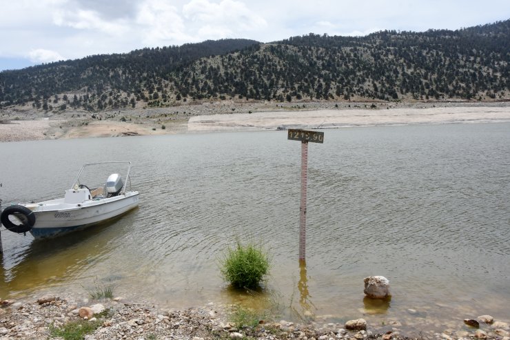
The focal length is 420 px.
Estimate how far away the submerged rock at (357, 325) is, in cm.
624.2
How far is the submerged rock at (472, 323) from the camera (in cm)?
633.2
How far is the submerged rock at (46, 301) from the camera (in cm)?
776.2
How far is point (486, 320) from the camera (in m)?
6.414
